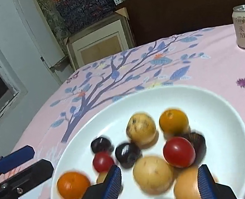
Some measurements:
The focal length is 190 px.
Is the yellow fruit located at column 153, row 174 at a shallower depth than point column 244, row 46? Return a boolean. True
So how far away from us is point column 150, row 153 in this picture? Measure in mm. Around 233 mm.
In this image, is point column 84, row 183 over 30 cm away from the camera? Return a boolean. False
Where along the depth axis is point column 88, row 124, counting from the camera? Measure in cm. I'd estimate 30.9 cm.
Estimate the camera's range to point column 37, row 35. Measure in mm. I'd estimate 1446 mm.
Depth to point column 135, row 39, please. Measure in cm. Estimated at 135.0 cm.
